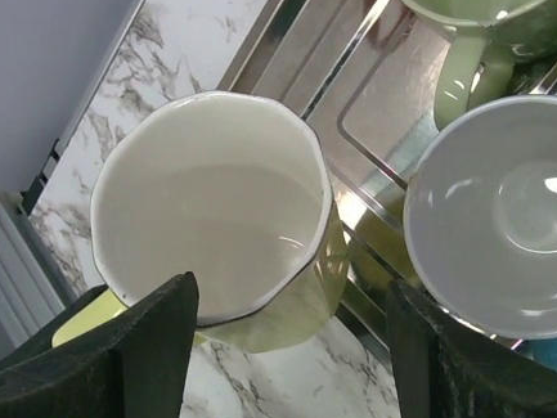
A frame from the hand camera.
**Out of the spot at 395,403 and the spot at 296,225, which is closer in? Reply in plain English.**
That's the spot at 296,225.

**How much distance separates the camera from the spot at 282,93? Reply in plain English.**
Looks like 13.4 in.

**Guess how far the spot at 484,306 is from the lens. Reply in plain English.**
It's about 7.0 in away.

